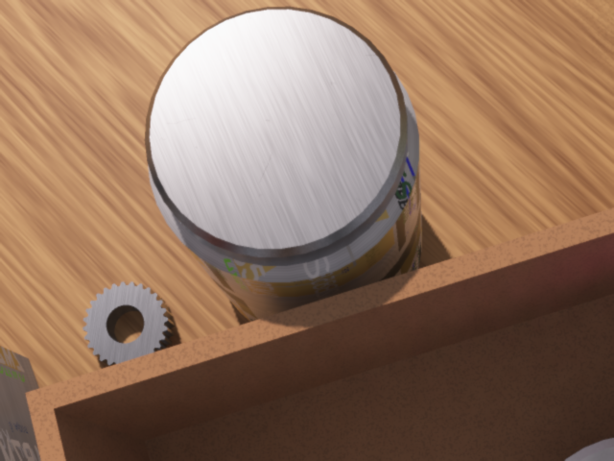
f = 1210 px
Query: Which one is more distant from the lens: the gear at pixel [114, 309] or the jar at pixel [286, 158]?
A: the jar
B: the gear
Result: B
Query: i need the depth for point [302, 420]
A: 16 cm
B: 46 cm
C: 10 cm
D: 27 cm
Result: B
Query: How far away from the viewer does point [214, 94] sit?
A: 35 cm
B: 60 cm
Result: A
